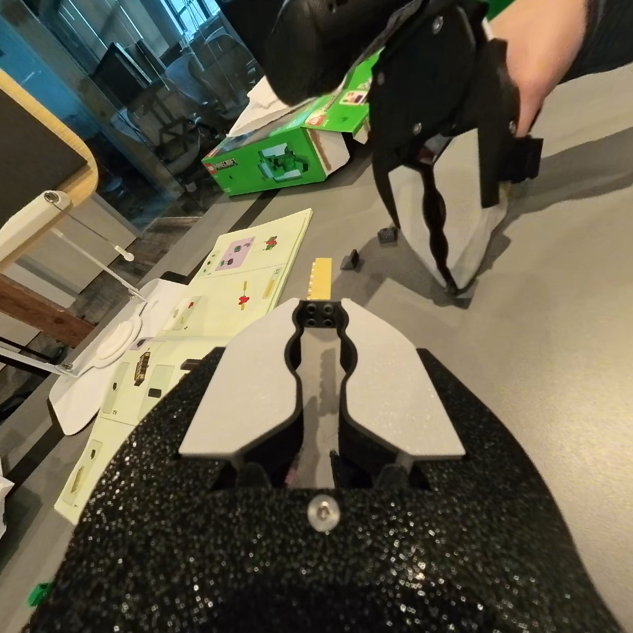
Question: How much farther away does the green box at (276,159) sit than the desk at (525,348), in cm? Write numbers in words.
Answer: Twenty-six centimetres.

Question: Which is the more faraway one, the yellow plate at (321,277) or the point at (544,113)?
Answer: The point at (544,113).

Question: Looking at this photo, is the point at (268,431) or the point at (437,58) farther from where the picture was taken?
Answer: The point at (437,58).

Question: What's the camera depth reading for the point at (533,566), in cm? Write numbers in words.
Answer: Four centimetres.

Question: Does the point at (502,37) fall at a range of less than 9 centimetres from the camera? True or false?
Answer: False.

Question: farther from camera: the point at (121,0) or the point at (261,51)?
Answer: The point at (121,0).

